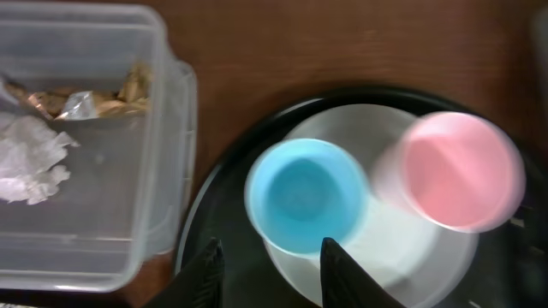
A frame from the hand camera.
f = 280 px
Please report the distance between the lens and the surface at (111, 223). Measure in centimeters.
26.9 centimeters or so.
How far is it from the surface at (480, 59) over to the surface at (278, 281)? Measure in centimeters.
It comes to 30.5 centimeters.
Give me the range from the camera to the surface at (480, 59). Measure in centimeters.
28.8 centimeters, roughly.
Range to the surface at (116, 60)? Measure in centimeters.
27.6 centimeters.
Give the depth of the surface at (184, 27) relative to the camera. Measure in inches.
I'd estimate 12.0 inches.
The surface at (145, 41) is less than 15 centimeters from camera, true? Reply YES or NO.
NO
